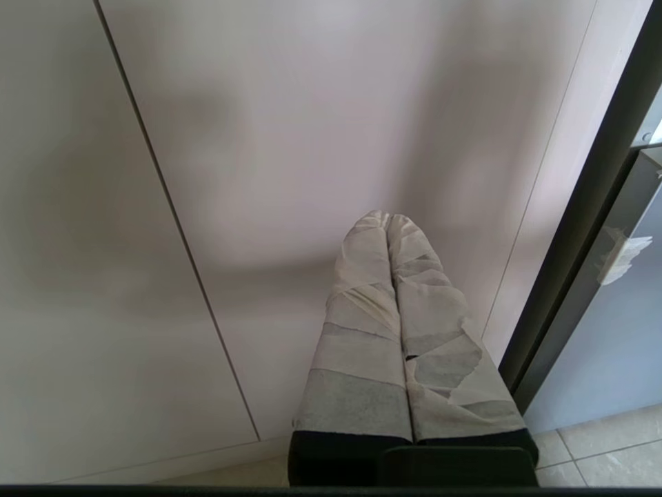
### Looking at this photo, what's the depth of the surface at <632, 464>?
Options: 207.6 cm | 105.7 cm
105.7 cm

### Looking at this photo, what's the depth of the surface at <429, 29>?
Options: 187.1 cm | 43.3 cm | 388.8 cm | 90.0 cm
43.3 cm

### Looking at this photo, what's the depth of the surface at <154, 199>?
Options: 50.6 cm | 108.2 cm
50.6 cm

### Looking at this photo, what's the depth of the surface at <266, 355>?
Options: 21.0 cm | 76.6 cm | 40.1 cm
76.6 cm

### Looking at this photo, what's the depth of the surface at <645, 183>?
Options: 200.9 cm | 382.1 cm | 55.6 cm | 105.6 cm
55.6 cm

